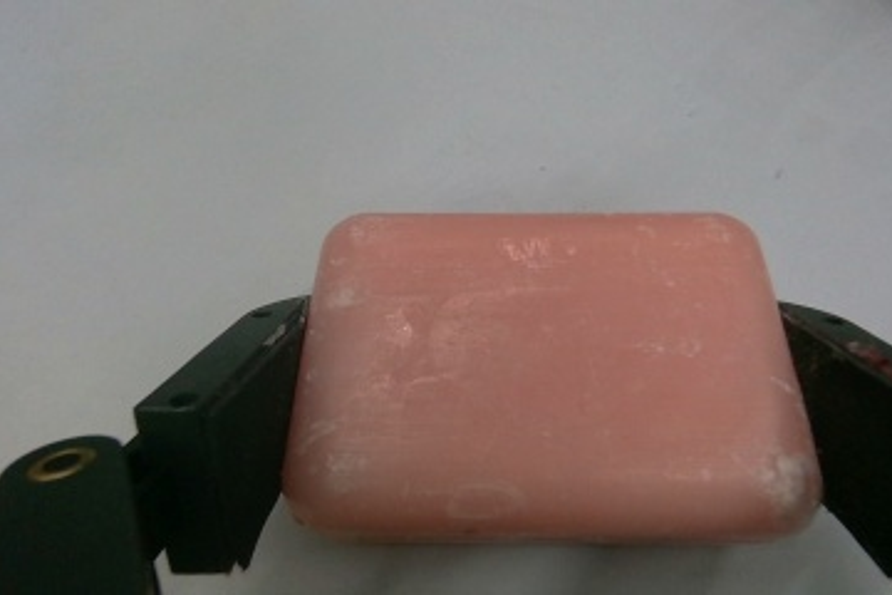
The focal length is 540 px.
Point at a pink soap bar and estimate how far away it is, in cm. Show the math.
Pixel: (551, 392)
Edge pixels: (303, 379), (794, 379)
Size in pixels = 794 − 303 = 491 px
Real size ≈ 6.9 cm
Depth = focal length × real size ÷ size in pixels = 540 × 6.9 ÷ 491 = 7.6 cm
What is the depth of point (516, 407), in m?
0.072
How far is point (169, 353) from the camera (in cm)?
11.3
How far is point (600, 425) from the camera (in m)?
0.070
